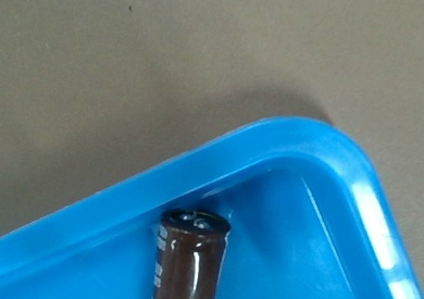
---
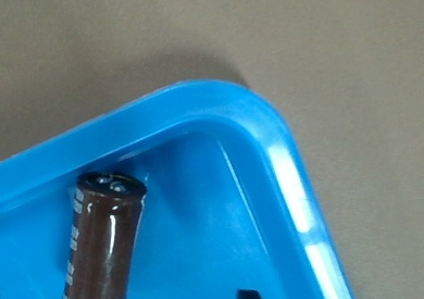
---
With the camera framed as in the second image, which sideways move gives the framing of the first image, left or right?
left
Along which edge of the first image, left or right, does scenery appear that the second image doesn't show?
left
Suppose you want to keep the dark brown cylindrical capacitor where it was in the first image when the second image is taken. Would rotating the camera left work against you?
no
